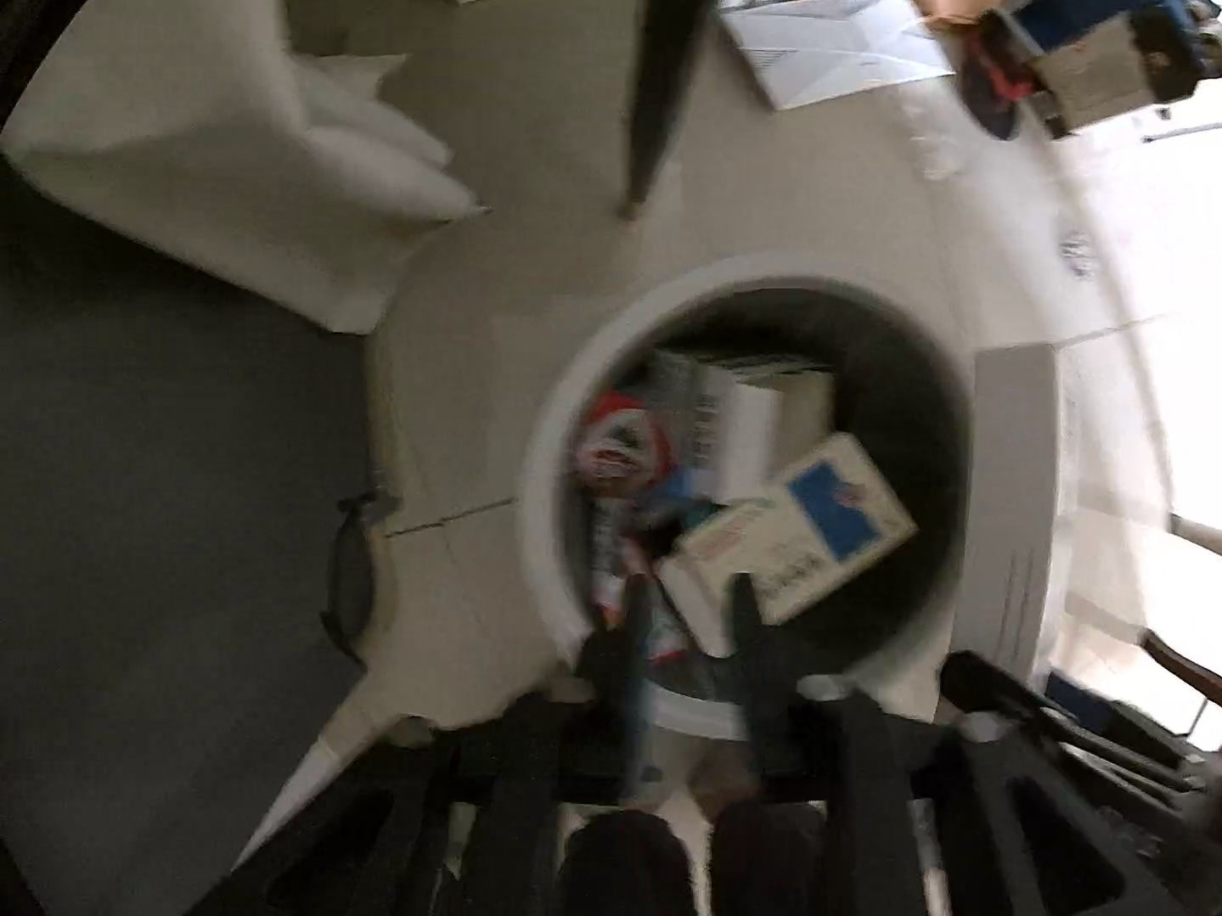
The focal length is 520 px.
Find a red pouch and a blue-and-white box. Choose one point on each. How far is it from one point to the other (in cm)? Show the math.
Red pouch: at (616, 446), depth: about 28.6 cm
Blue-and-white box: at (791, 531), depth: about 28.5 cm
Gap in the image plane: about 10.8 cm
Depth gap = 28.6 - 28.5 = 0.1 cm
Distance = sqrt(gap in the image plane^2 + depth gap^2) = sqrt(10.8^2 + 0.1^2) = 10.8 cm
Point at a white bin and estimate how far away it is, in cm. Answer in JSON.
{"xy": [544, 489], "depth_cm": 21.3}
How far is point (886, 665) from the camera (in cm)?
26.1
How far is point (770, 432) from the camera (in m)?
0.261
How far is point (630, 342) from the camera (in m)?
0.208
